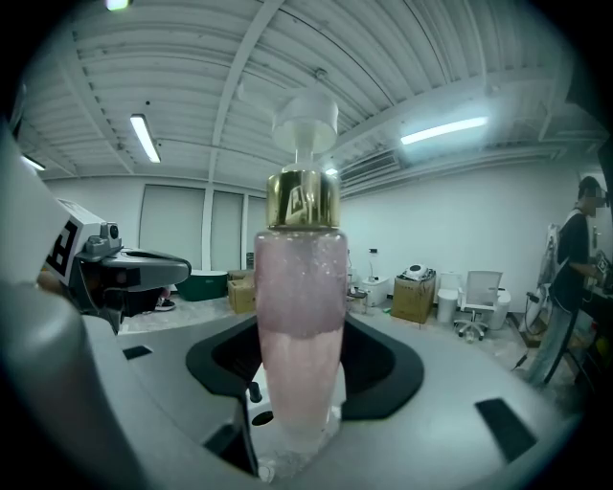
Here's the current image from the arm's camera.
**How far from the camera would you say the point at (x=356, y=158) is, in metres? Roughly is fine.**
It's roughly 2.6 m from the lens.

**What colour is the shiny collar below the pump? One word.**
Gold

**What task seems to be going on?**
Gripping or handling a pump bottle

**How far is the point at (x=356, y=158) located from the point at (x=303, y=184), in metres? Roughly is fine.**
It comes to 3.1 m.

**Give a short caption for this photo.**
Wrist-camera view of a workshop-like room

